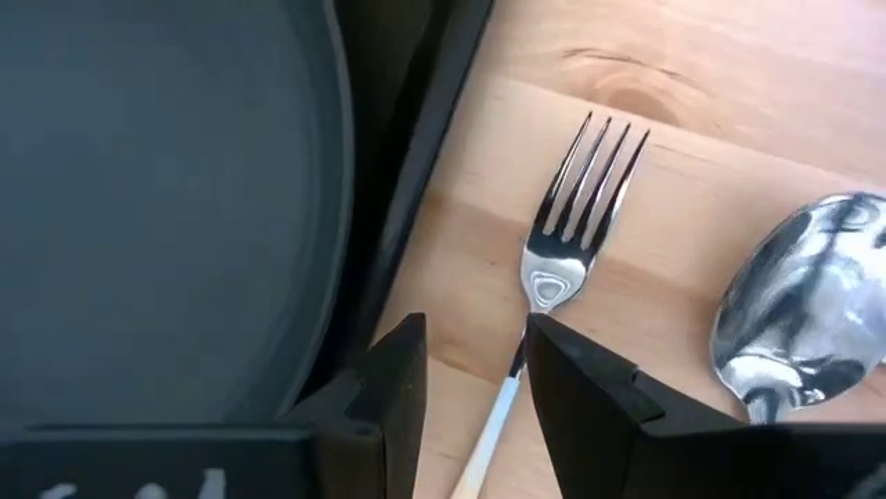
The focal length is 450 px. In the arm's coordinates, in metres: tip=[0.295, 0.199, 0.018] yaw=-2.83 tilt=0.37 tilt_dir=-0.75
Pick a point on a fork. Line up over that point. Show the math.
Fork: pixel (558, 258)
Where the gripper would land: (489, 311)
Error right in the picture ≈ 0.019 m
Error up in the picture ≈ 0.017 m
Picture right, in the arm's axes = (cos(yaw), sin(yaw)) = (cos(-2.83), sin(-2.83)) = (-0.952, -0.307)
Picture up, in the arm's axes = (-sin(yaw), cos(yaw)) = (0.307, -0.952)
Move = error right · picture right + error up · picture up = 0.019 · (-0.952, -0.307) + 0.017 · (0.307, -0.952) = (-0.013, -0.022) m
New position = tip + move = (0.295, 0.199) + (-0.013, -0.022) = (0.282, 0.177) m
Length of the move = √((-0.013)² + (-0.022)²) = 0.026 m
Lined up before the move (within 0.02 m)? 0.026 ≥ 0.02, so no
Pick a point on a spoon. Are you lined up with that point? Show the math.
Spoon: pixel (798, 341)
Where the gripper would land: (489, 311)
Error right in the picture ≈ 0.071 m
Error up in the picture ≈ -0.001 m
Picture right, in the arm's axes = (cos(yaw), sin(yaw)) = (cos(-2.83), sin(-2.83)) = (-0.952, -0.307)
Picture up, in the arm's axes = (-sin(yaw), cos(yaw)) = (0.307, -0.952)
Move = error right · picture right + error up · picture up = 0.071 · (-0.952, -0.307) + (-0.001) · (0.307, -0.952) = (-0.068, -0.021) m
New position = tip + move = (0.295, 0.199) + (-0.068, -0.021) = (0.227, 0.178) m
Length of the move = √((-0.068)² + (-0.021)²) = 0.071 m
Lined up (within 0.02 m)? 0.071 ≥ 0.02, so no
